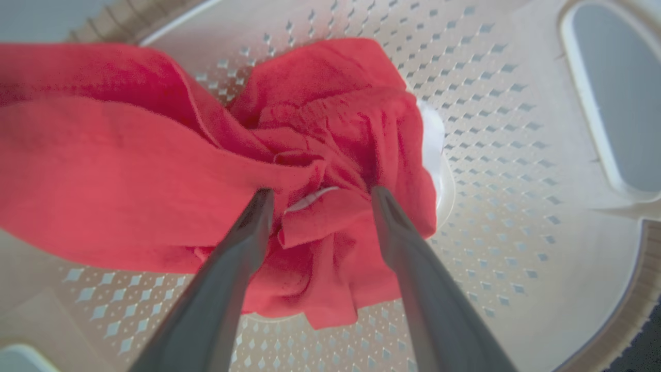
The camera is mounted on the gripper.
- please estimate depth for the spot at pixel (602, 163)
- About 13.9 cm from the camera.
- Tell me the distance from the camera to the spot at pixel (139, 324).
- About 14.8 cm.
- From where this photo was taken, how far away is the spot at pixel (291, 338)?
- Roughly 23.0 cm from the viewpoint.
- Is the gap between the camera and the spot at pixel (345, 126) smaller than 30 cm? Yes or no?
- Yes
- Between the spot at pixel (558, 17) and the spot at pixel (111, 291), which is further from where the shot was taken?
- The spot at pixel (111, 291) is further.
